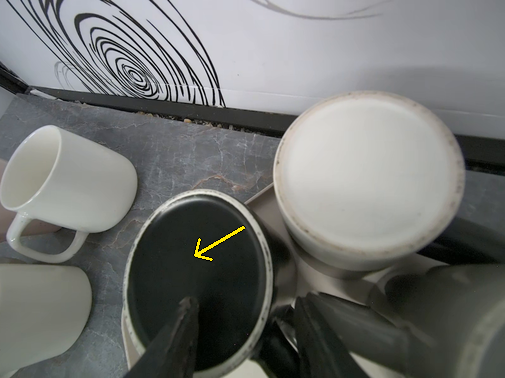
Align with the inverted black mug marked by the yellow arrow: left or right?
left

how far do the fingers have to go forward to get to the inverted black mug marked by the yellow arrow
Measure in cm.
1.5

